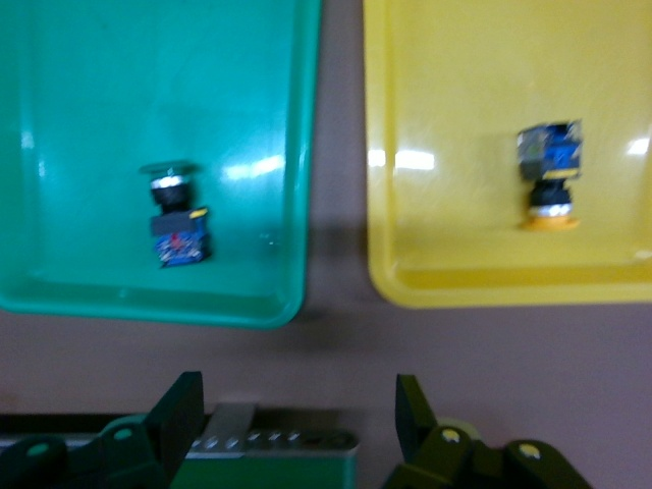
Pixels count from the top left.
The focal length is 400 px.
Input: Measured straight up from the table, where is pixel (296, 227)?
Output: 20 millimetres
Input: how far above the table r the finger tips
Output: 166 millimetres
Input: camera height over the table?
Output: 321 millimetres
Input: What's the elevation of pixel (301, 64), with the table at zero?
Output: 19 millimetres
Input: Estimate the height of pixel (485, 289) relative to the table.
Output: 23 millimetres
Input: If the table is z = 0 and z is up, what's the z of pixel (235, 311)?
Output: 18 millimetres
